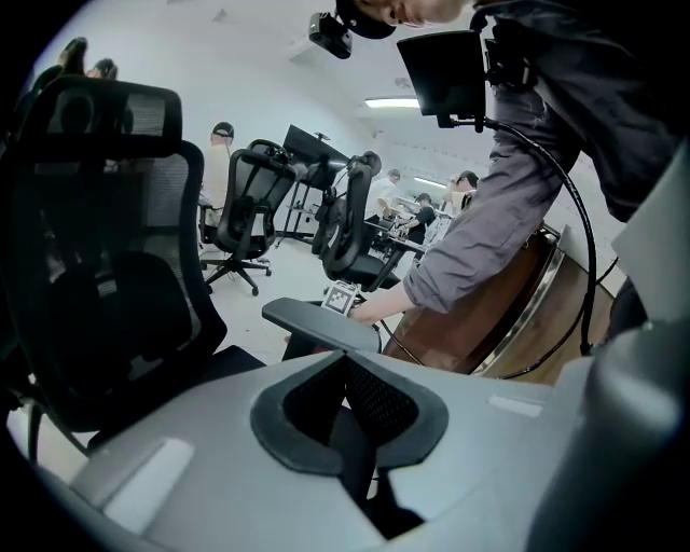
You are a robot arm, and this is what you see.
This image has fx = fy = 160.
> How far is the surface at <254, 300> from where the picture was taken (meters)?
1.190 meters or so.
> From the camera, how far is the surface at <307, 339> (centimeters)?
Close to 27.5 centimeters.
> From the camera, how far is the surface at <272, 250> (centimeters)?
About 216.5 centimeters from the camera.
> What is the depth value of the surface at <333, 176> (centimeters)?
I'd estimate 264.6 centimeters.
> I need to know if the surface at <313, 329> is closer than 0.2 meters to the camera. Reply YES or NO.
NO
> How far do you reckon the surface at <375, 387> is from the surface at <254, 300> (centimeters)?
About 134.9 centimeters.
